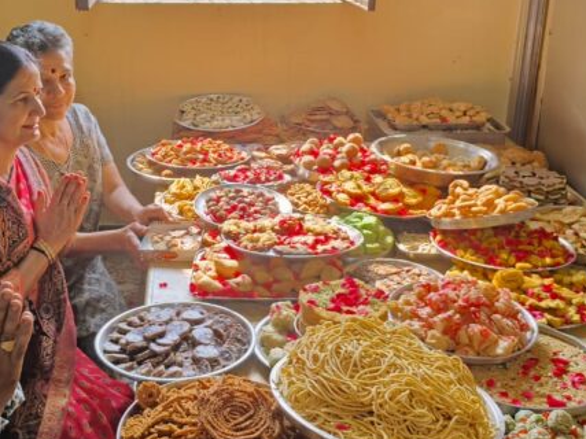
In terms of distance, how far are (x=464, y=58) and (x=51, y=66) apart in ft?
9.74

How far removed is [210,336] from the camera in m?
2.73

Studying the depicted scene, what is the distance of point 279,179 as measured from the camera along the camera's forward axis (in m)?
4.00

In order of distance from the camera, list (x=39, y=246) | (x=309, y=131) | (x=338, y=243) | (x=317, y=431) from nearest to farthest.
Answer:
(x=317, y=431), (x=39, y=246), (x=338, y=243), (x=309, y=131)

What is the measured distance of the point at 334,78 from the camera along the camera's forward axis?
17.0 feet

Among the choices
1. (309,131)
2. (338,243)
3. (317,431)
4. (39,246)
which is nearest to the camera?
(317,431)

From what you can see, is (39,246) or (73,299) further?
(73,299)

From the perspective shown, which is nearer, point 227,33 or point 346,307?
point 346,307

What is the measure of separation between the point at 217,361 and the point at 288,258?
61cm

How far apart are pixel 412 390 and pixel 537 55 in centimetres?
349

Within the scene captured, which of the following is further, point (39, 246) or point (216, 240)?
point (216, 240)

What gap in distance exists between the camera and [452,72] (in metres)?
5.27

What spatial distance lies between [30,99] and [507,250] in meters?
2.06

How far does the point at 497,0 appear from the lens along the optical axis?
16.7 feet

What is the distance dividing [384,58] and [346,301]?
277 cm

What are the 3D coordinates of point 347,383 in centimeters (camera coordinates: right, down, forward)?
(15, 44, 210)

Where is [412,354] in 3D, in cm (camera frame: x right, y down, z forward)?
(35, 39, 228)

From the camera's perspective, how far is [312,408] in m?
2.07

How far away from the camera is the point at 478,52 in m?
5.23

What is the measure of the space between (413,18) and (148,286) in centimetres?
287

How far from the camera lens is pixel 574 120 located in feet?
14.9

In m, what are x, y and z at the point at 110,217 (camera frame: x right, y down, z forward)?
(-1.24, -0.01, 5.16)

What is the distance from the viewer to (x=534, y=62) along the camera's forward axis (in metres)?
5.01
